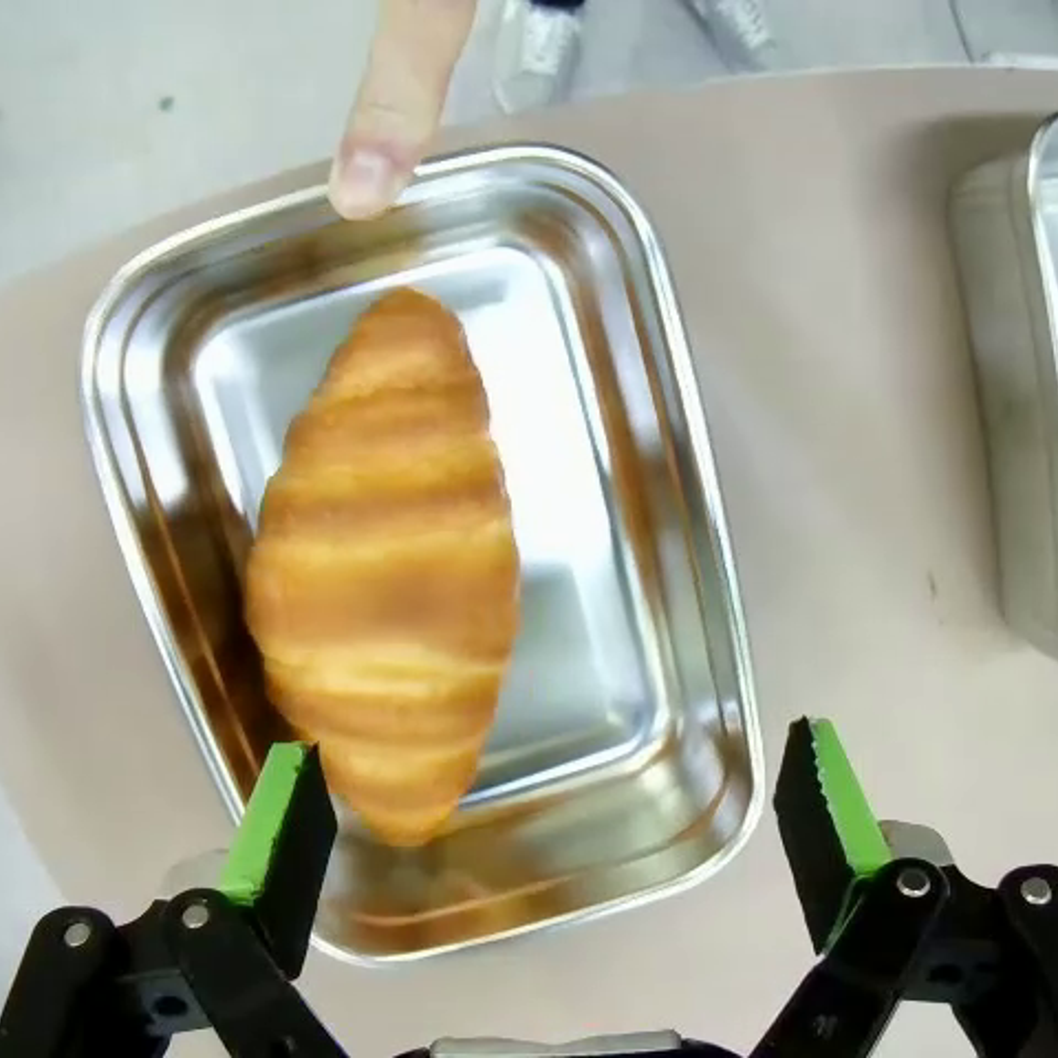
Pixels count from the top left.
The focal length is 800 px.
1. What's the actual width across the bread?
0.065 m, roughly.
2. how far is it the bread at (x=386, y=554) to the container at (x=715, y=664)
roughly 0.084 m
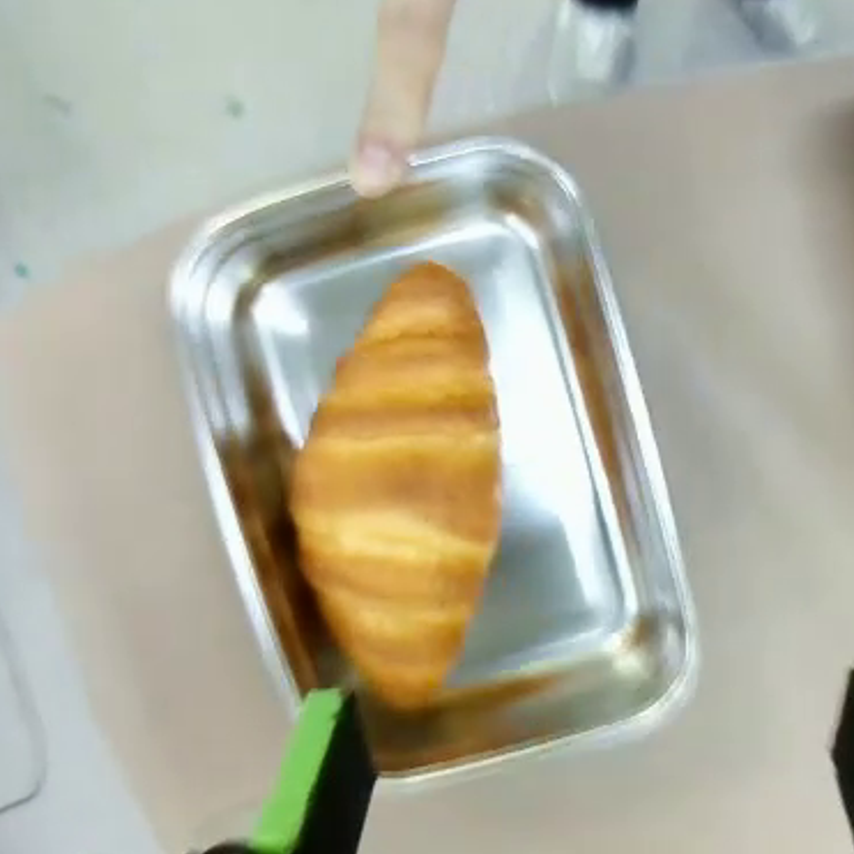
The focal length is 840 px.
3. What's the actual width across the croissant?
0.067 m, roughly.
